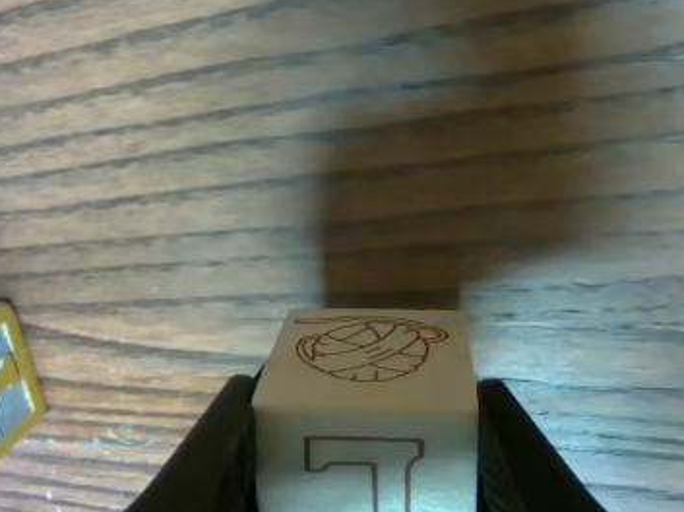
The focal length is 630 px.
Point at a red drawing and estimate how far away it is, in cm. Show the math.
Pixel: (374, 350)
Edge pixels: (297, 349), (429, 349)
Size in the image = 429 − 297 = 132 px
Actual size ≈ 2.0 cm
Distance from the camera = focal length × actual size ÷ size in the image = 630 × 2.0 ÷ 132 = 9.5 cm
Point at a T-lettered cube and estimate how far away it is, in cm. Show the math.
Pixel: (365, 404)
Edge pixels: (256, 421), (477, 421)
Size in the image = 477 − 256 = 221 px
Actual size ≈ 2.8 cm
Distance from the camera = focal length × actual size ÷ size in the image = 630 × 2.8 ÷ 221 = 8.0 cm
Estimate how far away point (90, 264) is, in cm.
13.0
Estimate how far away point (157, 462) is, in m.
0.143
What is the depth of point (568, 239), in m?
0.110
